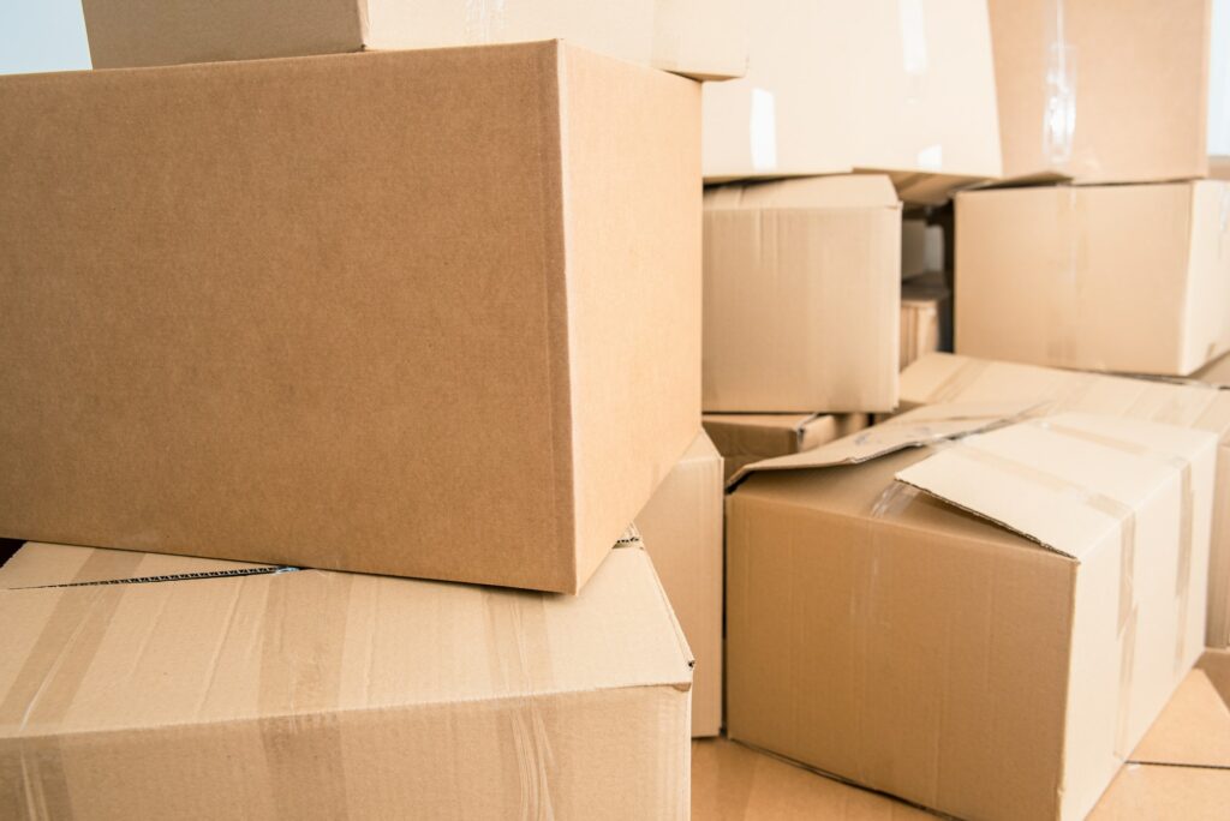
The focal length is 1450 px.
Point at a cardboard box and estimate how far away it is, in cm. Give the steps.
Location: (693, 567)
Endpoints: (698, 433), (708, 733)
Apparent size = sqrt((708 - 698)**2 + (733 - 433)**2) = 300 px
True size ~ 38.0 cm
Distance from the camera = focal length * true size / apparent size = 1450 * 38.0 / 300 = 183.7 cm
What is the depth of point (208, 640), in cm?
135.2
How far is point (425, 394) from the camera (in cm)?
138.6
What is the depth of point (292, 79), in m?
1.354
